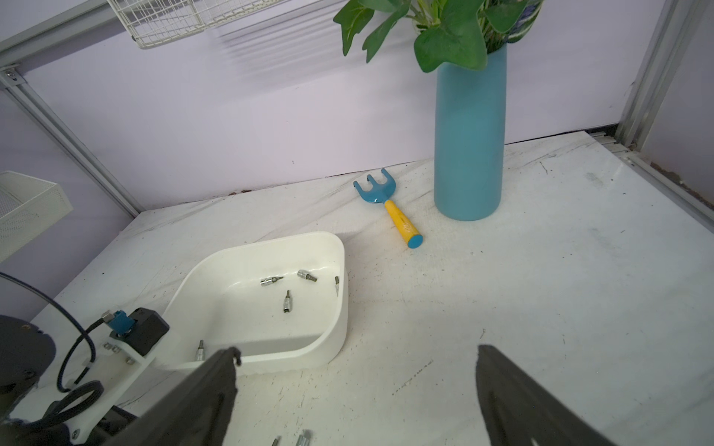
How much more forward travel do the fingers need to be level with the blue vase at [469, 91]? Around 249 mm
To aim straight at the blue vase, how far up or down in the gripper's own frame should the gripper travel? 80 mm up
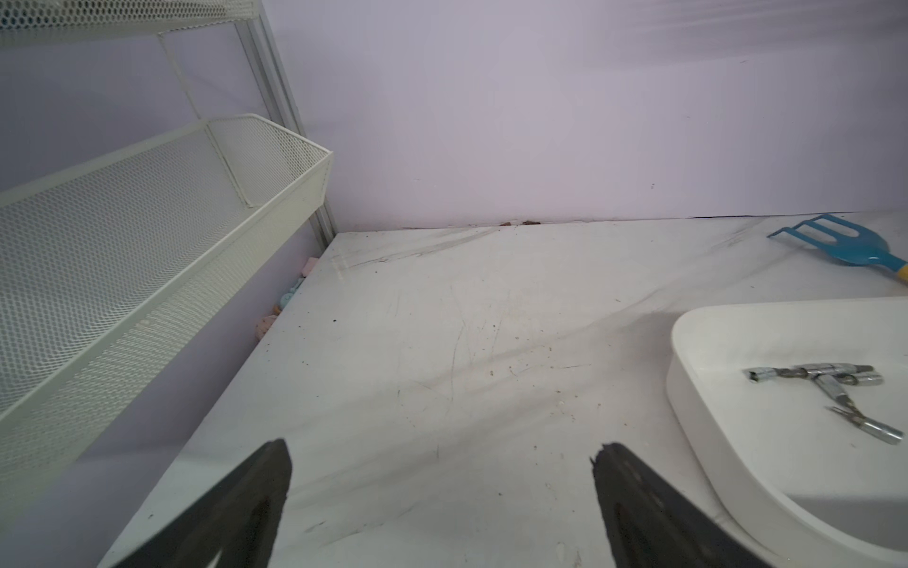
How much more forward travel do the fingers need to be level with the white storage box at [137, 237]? Around 206 mm
